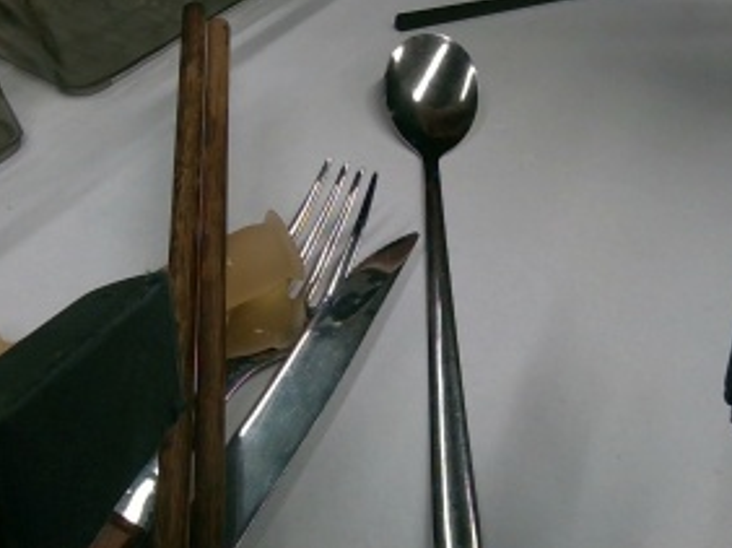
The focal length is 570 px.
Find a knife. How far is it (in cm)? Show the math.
Location: (263, 445)
Endpoints: (279, 370), (328, 400)
Span in pixels = √((328 - 279)² + (400 - 370)²) = 57 px
Real span ≈ 1.4 cm
Distance from the camera = focal length × real span / span in pixels = 570 × 1.4 / 57 = 14.0 cm
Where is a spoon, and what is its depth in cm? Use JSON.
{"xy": [432, 89], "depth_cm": 20.6}
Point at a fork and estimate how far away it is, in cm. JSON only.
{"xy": [320, 222], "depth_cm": 17.8}
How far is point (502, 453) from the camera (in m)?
0.137
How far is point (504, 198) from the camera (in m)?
0.194
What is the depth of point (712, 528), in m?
0.131
